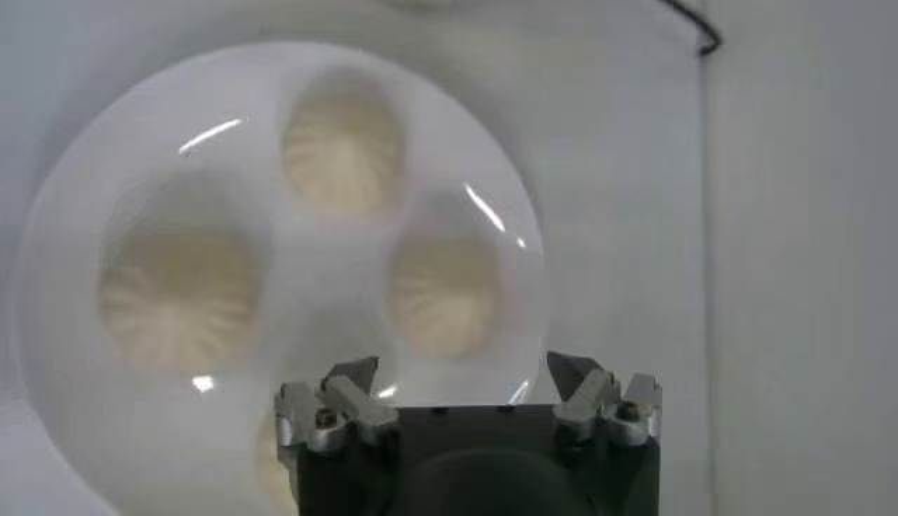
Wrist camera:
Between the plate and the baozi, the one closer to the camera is the plate.
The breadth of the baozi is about 8.1 cm.
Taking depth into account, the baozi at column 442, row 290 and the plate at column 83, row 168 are 22.4 cm apart.
